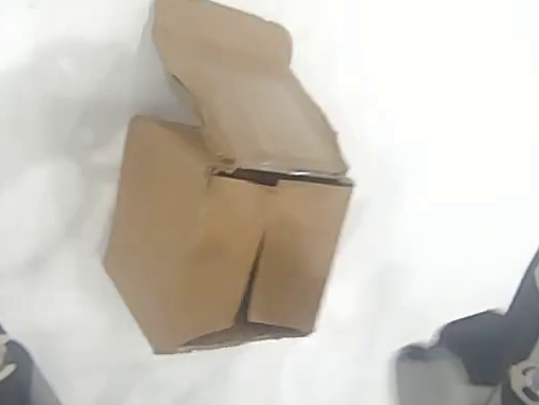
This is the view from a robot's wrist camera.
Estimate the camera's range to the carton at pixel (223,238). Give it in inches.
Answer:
8.1
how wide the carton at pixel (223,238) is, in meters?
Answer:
0.107
